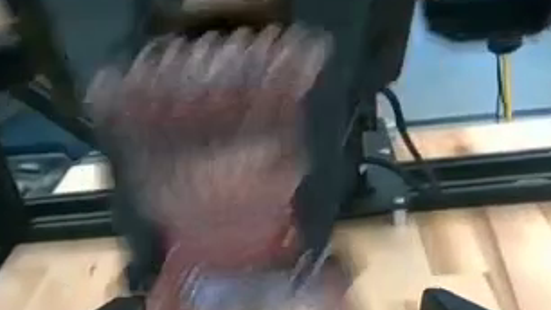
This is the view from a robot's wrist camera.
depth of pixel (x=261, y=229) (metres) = 0.11
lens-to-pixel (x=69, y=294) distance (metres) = 0.53
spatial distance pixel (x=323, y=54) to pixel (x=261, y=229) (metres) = 0.04
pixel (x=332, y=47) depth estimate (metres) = 0.12
